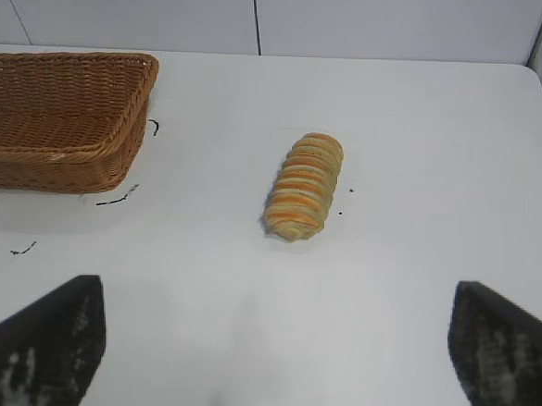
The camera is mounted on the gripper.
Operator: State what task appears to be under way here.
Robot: The gripper may be about to pick up the bread, possibly to put it in the basket.
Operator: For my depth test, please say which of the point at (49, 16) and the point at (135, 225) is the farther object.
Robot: The point at (49, 16).
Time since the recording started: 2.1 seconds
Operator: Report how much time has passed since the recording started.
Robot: 2.1 seconds
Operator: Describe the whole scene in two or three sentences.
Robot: A long, ridged piece of golden-brown bread lies on a white surface with a few dark marks on it. Part of a brown woven basket is visible at the upper left. Two dark, blurry gripper fingers reach in from the lower left and lower right edges.
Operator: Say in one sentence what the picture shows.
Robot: The picture shows a ridged loaf of bread on a white surface, with a brown basket at the upper left and dark gripper fingers at the lower edges.
